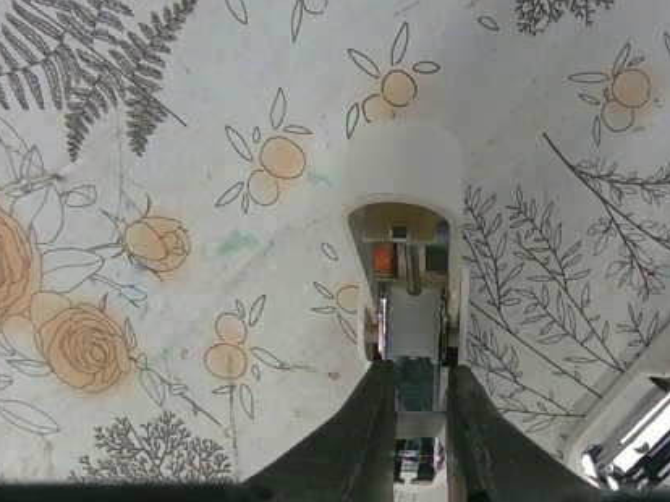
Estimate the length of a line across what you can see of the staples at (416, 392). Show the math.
True size ~ 1.4 cm
Opposite edges: (416, 357), (416, 412)
Apparent size = 412 - 357 = 55 px
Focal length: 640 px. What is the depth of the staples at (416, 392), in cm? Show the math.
Distance from the camera = focal length * true size / apparent size = 640 * 1.4 / 55 = 16.3 cm
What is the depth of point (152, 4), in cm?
16.8
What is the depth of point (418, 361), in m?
0.160
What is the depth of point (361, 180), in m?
0.103
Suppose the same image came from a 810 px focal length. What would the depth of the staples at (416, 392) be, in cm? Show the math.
Distance from the camera = focal length * true size / apparent size = 810 * 1.4 / 55 = 20.6 cm
